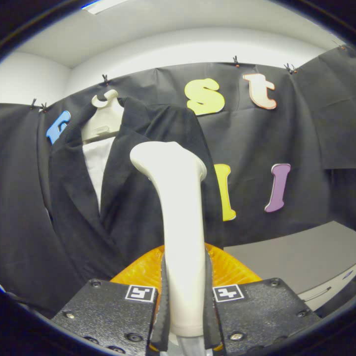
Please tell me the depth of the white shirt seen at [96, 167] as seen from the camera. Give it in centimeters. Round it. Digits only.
31
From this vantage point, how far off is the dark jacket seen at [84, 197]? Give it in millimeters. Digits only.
284
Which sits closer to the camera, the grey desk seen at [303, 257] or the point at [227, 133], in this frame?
grey desk seen at [303, 257]
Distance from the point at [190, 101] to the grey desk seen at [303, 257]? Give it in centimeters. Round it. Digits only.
90
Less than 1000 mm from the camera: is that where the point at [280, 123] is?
Yes.
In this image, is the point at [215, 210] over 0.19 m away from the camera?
Yes.
